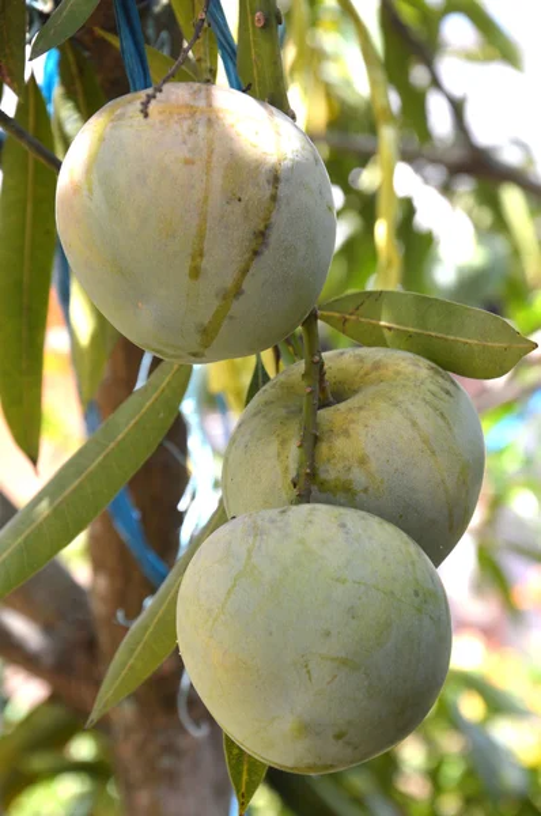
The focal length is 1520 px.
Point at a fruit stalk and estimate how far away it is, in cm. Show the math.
Location: (310, 407)
Edge pixels: (303, 503), (316, 309)
Span in pixels = sqrt((316 - 303)^2 + (503 - 309)^2) = 194 px
True span: about 7.2 cm
Depth = focal length * true span / span in pixels = 1520 * 7.2 / 194 = 56.4 cm
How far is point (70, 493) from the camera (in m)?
0.686
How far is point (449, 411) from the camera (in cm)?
56.8
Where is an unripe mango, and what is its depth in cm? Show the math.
Location: (197, 222)
Edge pixels: (89, 121), (303, 317)
Span in pixels = sqrt((303 - 89)^2 + (317 - 121)^2) = 290 px
True span: about 10.1 cm
Depth = focal length * true span / span in pixels = 1520 * 10.1 / 290 = 52.9 cm
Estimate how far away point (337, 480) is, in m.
0.552
